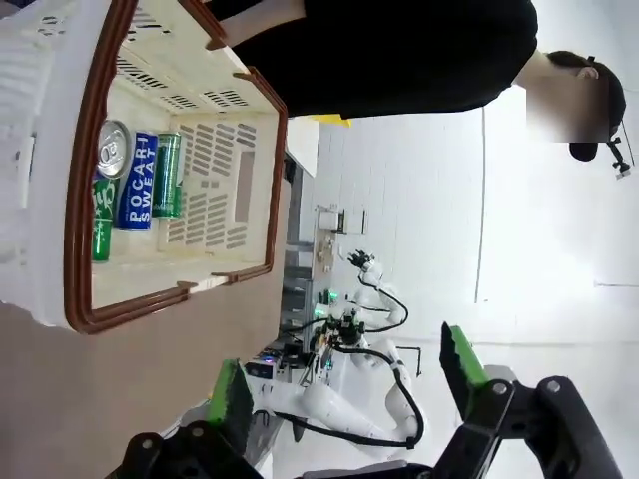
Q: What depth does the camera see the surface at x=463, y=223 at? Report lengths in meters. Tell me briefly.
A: That's 3.49 m.
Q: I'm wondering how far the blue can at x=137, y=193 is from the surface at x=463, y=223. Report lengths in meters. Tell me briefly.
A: That's roughly 3.51 m.
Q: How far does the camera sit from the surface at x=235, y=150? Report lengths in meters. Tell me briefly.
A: Approximately 0.54 m.
